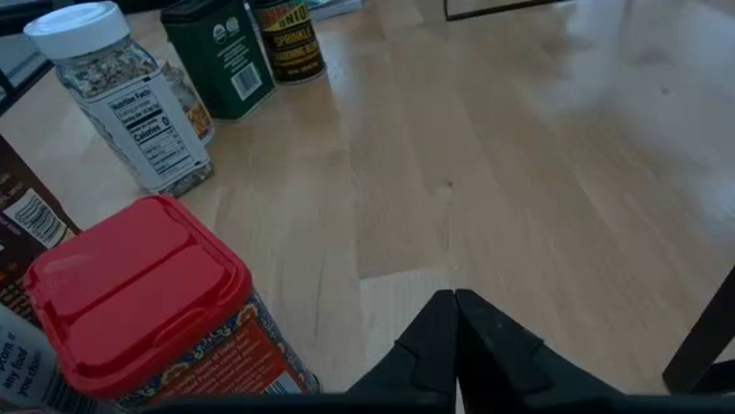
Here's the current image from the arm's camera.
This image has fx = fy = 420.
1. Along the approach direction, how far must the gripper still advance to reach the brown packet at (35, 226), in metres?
~0.089 metres
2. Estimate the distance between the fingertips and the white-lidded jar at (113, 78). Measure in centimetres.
~23.0 centimetres
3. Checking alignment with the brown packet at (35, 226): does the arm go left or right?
Left
